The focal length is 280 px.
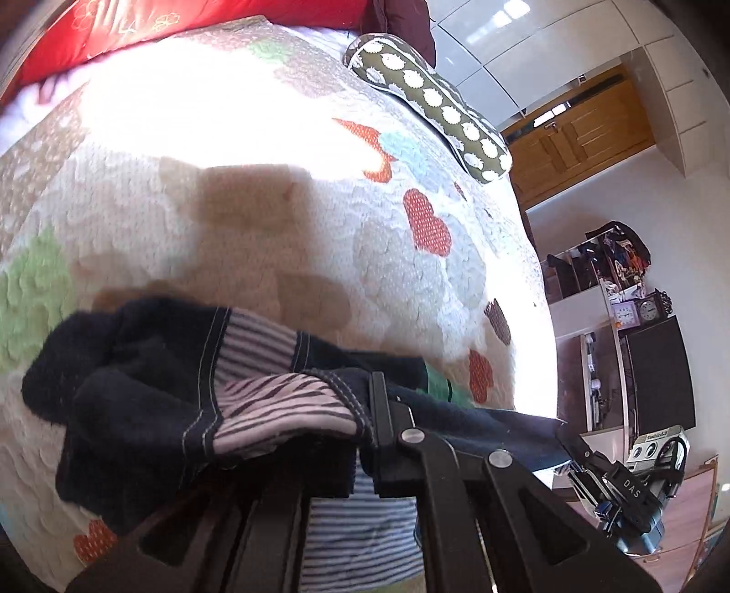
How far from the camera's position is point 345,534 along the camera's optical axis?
0.141 meters

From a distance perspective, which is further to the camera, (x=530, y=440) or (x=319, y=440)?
(x=530, y=440)

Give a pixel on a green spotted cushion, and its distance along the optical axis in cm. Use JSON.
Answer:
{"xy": [428, 101], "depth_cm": 41.1}

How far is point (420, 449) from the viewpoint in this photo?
7.3 centimetres

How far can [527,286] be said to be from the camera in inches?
19.49

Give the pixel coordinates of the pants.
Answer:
(150, 392)

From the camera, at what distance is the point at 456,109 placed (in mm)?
418

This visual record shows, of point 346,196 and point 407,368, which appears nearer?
point 407,368

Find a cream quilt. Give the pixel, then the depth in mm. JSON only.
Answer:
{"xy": [255, 191], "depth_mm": 189}

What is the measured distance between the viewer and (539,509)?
0.049 meters

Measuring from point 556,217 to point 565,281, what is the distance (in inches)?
43.88

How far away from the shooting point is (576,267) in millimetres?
1719

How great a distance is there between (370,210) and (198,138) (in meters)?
0.174

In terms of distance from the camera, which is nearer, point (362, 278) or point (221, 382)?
point (221, 382)

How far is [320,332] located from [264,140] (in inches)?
7.05

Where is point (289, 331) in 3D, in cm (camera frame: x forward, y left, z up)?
(15.1, 4.1, -1.4)

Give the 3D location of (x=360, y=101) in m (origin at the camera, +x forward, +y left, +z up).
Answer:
(0.334, 0.003, 0.305)

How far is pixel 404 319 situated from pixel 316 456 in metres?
0.177

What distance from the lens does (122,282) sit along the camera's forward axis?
116mm

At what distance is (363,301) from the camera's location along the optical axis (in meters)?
0.222
